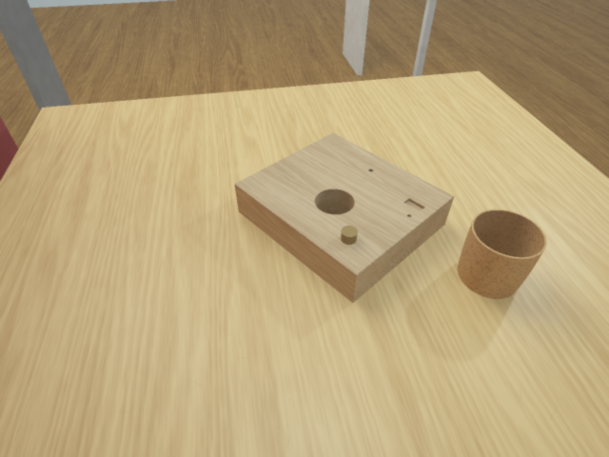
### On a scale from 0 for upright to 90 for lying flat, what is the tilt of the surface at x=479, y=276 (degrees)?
About 3 degrees.

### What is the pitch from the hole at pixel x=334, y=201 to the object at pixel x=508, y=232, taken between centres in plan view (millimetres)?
About 175 millimeters.

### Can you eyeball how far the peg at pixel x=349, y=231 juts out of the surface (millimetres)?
About 11 millimeters.

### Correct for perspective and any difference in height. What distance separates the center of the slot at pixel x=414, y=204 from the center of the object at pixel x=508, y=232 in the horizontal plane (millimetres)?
About 97 millimeters.

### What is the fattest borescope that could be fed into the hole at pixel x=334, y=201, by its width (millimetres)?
About 45 millimeters.

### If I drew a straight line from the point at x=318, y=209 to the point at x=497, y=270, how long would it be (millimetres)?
About 186 millimeters.

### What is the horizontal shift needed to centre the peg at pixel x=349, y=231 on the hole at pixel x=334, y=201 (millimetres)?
About 60 millimeters.

